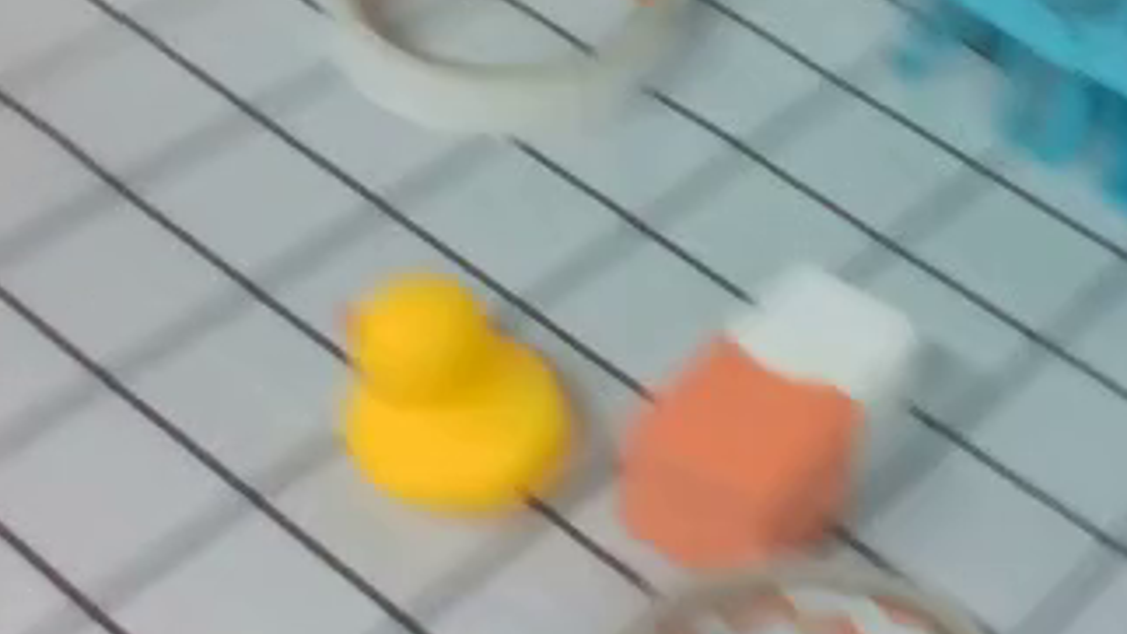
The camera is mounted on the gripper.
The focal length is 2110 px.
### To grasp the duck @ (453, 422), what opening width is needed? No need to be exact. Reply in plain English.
44 millimeters wide.

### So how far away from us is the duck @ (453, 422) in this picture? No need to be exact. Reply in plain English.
I'd estimate 431 millimeters.

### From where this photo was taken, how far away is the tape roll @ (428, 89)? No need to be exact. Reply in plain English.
That's 522 millimeters.

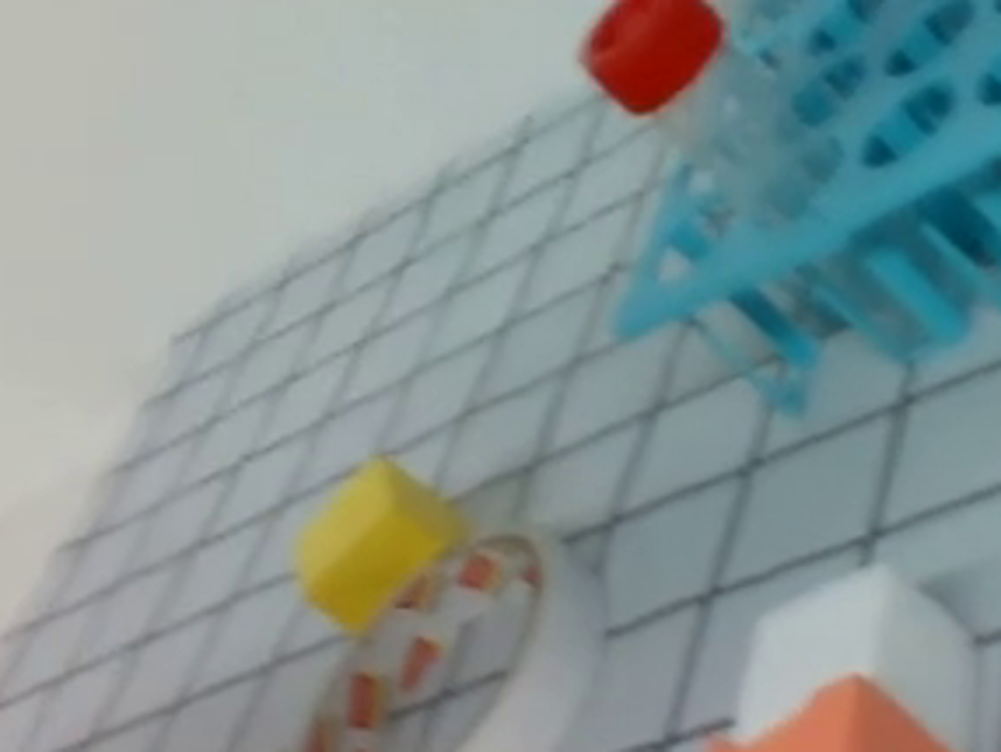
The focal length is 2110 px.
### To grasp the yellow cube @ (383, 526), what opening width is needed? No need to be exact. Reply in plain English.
41 millimeters wide.

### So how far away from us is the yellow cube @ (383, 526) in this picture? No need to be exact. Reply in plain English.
I'd estimate 542 millimeters.

